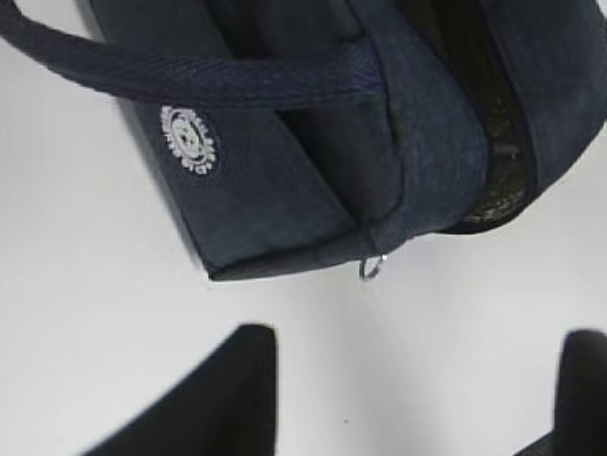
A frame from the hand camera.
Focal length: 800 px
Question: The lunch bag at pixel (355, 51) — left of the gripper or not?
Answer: Yep

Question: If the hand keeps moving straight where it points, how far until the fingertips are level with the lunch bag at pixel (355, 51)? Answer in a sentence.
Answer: The axial distance from the jaws to the lunch bag at pixel (355, 51) is 0.140 metres.

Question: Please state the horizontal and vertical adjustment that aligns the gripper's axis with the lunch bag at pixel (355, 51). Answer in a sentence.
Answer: To line the gripper up with the lunch bag at pixel (355, 51) in its own frame, it should move 0.019 metres left and 0.024 metres up.

